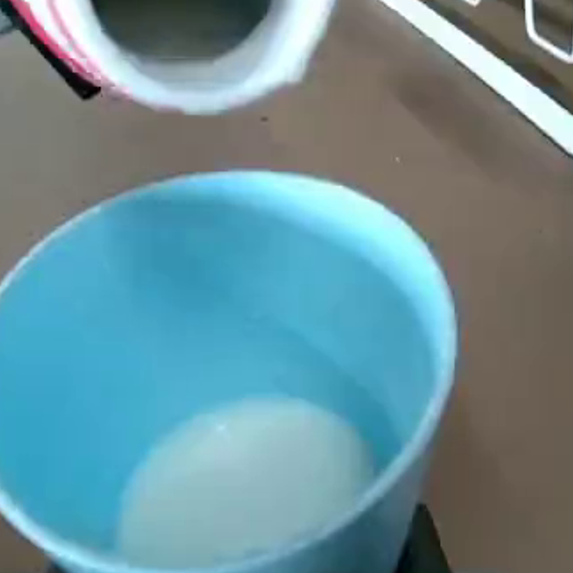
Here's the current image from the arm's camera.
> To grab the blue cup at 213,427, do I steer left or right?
Left, I think.
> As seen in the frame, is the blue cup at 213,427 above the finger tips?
Yes.
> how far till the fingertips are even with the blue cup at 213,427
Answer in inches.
Around 0.2 inches forward.
